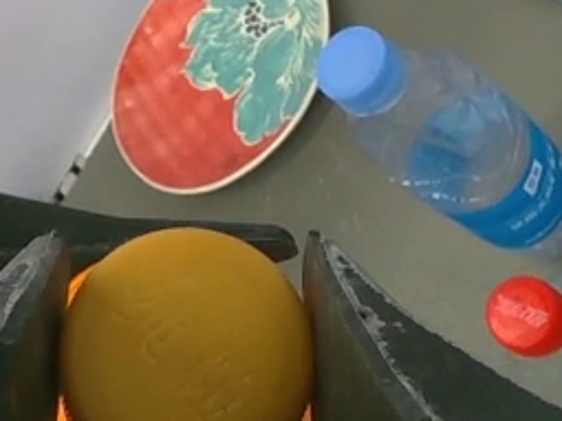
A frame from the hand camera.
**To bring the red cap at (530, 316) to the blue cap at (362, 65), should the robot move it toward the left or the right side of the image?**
left

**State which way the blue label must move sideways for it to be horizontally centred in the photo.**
left

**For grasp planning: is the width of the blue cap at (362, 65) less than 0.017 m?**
No

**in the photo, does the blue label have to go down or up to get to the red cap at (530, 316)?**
down

